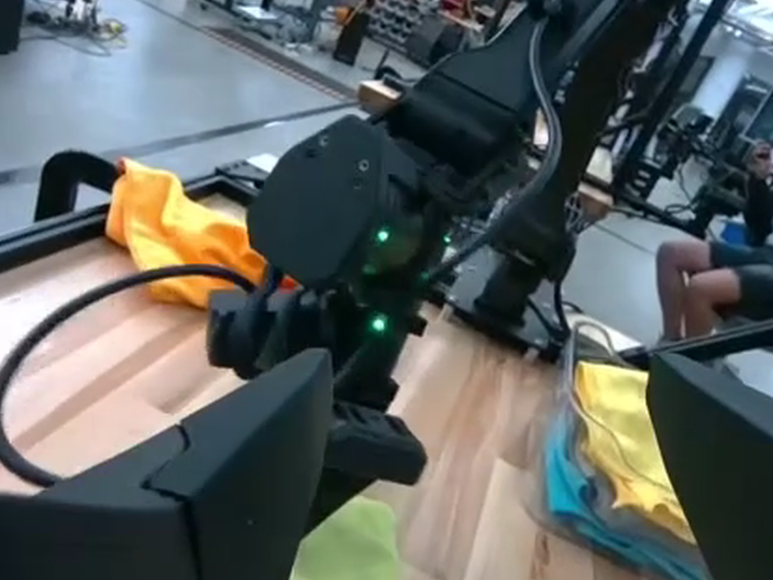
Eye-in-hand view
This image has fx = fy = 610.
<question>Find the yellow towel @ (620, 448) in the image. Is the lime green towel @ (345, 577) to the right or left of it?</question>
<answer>left</answer>
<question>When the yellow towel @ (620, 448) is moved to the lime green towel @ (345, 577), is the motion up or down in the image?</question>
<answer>down</answer>
